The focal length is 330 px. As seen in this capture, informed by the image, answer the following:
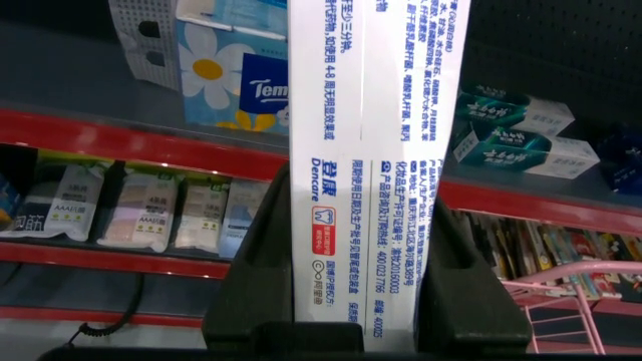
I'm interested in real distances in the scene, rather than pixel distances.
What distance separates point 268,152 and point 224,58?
12.0 centimetres

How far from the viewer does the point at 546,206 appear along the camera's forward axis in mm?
501

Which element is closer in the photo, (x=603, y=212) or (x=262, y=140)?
(x=262, y=140)

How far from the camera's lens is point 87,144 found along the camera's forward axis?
15.24 inches

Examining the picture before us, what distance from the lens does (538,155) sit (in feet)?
1.57

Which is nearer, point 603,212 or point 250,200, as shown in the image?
point 603,212

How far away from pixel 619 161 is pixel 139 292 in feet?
3.98

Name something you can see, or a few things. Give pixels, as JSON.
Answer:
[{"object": "tall white printed carton", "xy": [372, 100]}]

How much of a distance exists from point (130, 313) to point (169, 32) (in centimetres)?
92.8

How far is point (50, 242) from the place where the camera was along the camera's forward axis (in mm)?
669

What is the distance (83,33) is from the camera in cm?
44.5

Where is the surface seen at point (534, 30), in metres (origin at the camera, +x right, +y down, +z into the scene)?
(0.401, -0.281, 0.605)

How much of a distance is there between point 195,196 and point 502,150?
25.10 inches

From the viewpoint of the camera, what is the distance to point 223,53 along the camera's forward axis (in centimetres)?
32.2

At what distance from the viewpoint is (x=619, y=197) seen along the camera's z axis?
0.54 metres

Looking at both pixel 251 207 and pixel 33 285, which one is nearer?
pixel 251 207

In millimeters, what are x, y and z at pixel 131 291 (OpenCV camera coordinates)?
(-570, 334, 1032)

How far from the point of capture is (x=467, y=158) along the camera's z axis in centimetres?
47.5
